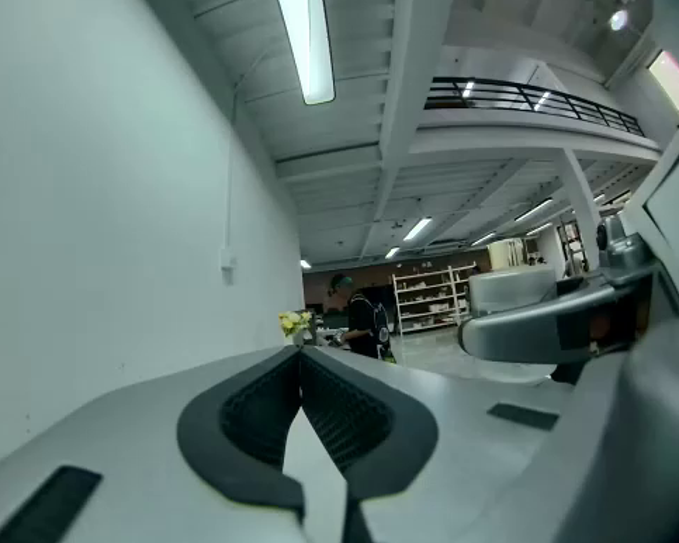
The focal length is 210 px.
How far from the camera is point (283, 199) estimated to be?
212.4cm

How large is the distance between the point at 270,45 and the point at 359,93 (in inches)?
29.45

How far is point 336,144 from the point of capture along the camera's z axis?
1.846m

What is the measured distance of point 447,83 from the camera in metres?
2.054

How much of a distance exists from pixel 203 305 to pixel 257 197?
93.9 centimetres

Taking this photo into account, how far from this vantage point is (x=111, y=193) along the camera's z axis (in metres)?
0.313

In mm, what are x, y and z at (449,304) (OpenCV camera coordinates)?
(2617, 816, 4985)

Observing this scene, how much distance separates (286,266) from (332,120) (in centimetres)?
140.2

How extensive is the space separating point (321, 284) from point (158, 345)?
13.984 ft

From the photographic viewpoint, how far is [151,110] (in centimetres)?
38.9

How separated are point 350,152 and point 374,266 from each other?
3223 millimetres

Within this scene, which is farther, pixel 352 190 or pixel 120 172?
pixel 352 190

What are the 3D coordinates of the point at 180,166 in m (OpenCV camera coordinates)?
(-0.562, -0.370, 0.570)

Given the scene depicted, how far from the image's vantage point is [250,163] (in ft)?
4.127

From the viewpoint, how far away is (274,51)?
0.835 m

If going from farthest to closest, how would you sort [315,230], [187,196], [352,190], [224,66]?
[315,230], [352,190], [224,66], [187,196]

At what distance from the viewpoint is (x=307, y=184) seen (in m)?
2.507

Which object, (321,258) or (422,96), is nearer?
(422,96)

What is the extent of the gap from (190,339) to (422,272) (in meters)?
4.852

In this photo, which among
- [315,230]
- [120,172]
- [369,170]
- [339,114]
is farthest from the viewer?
[315,230]

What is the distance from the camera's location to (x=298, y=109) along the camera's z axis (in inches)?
52.83

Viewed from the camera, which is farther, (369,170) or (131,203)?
(369,170)

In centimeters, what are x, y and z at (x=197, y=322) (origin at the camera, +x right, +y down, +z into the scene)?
(-50.0, 20.0, 65.7)
